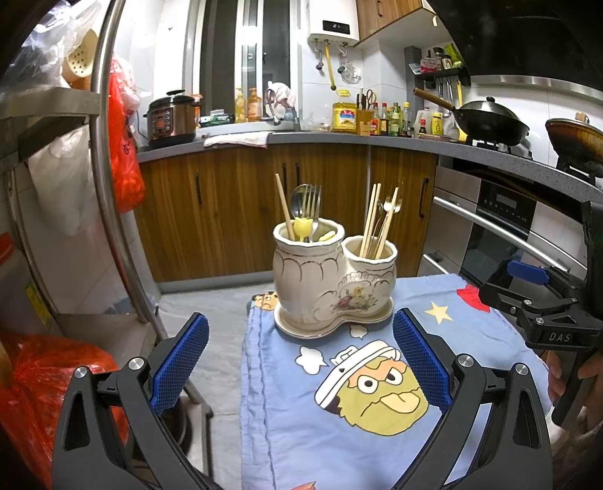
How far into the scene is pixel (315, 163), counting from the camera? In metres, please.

Approximately 1.057 metres.

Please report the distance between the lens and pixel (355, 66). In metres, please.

Approximately 1.298 metres.

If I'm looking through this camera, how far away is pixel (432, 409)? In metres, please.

Approximately 0.194 metres.

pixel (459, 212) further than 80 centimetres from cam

No.

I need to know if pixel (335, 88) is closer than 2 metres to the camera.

Yes.

